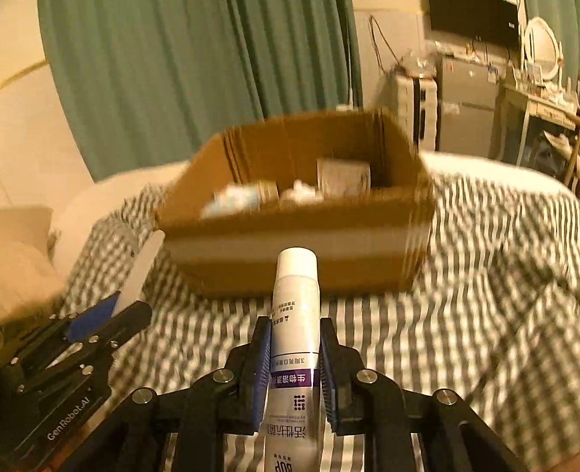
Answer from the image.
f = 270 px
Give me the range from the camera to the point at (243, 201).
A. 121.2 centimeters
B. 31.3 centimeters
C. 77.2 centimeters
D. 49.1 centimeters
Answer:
B
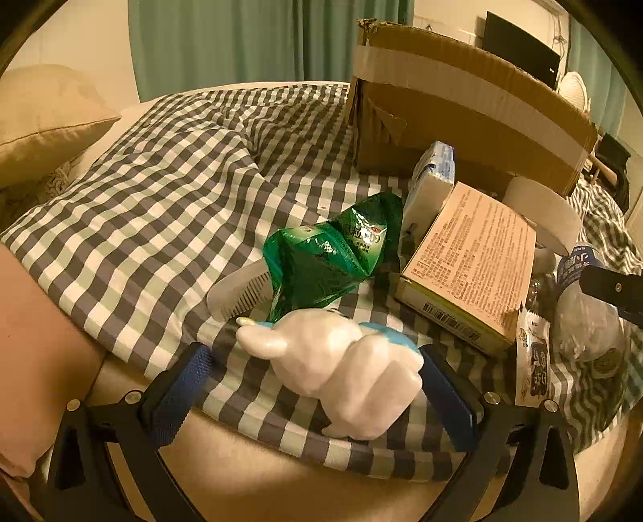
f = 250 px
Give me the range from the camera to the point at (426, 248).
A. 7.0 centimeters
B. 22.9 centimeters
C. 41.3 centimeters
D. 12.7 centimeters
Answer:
D
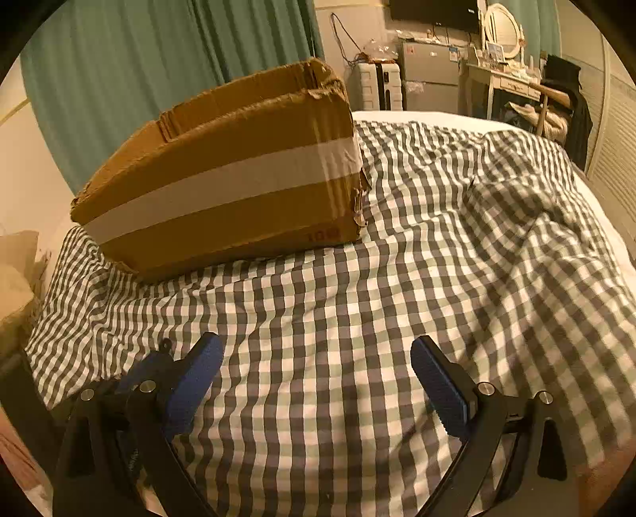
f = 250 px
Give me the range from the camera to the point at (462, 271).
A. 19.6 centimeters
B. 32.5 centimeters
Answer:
A
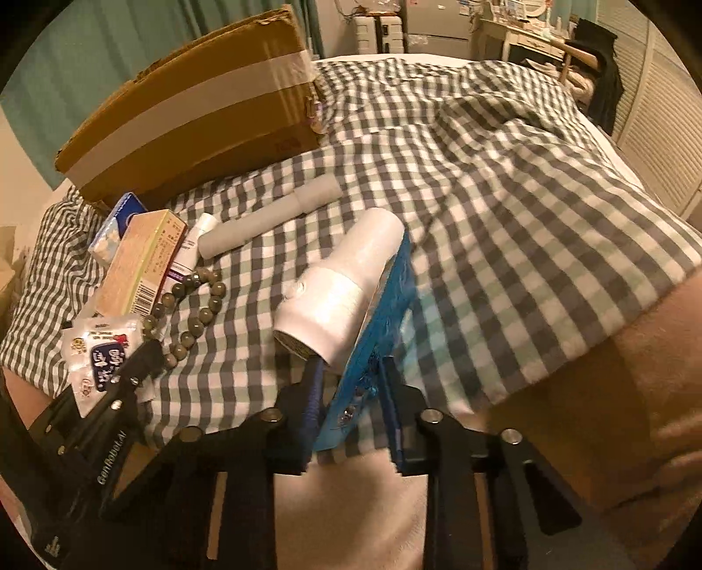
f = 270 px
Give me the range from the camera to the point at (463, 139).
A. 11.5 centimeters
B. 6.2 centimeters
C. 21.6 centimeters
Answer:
C
